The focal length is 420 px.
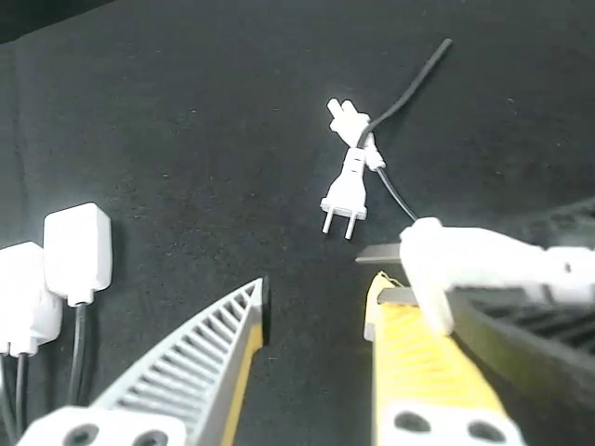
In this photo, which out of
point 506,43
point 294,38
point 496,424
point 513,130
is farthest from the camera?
point 294,38

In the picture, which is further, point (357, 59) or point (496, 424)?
point (357, 59)

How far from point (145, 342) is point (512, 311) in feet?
0.617

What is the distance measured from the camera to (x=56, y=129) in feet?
1.047

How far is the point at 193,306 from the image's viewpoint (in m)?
0.229

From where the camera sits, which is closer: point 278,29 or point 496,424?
point 496,424

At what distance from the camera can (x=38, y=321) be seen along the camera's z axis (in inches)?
8.38

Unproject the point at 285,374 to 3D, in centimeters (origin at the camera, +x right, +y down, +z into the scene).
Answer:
(-0.1, 7.6, 20.4)

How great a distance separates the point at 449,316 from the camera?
97 millimetres

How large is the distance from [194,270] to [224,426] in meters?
0.159

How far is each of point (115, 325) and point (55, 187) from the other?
11.8 centimetres

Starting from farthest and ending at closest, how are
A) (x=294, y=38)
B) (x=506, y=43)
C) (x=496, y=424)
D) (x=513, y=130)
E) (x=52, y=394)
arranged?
(x=294, y=38), (x=506, y=43), (x=513, y=130), (x=52, y=394), (x=496, y=424)

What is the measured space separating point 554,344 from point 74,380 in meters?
0.219

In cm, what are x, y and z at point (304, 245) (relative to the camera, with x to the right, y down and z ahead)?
(1.0, 1.6, 23.9)

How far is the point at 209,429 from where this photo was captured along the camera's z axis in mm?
78

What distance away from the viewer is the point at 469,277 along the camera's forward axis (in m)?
0.092

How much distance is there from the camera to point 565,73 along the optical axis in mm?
283

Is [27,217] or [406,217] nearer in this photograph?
[406,217]

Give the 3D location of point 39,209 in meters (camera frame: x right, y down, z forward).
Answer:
(-0.164, -0.005, 0.280)

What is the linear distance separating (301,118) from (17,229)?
0.200 m

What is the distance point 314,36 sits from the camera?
0.337 m

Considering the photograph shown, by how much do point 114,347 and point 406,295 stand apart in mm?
173

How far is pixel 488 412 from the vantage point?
7.6cm
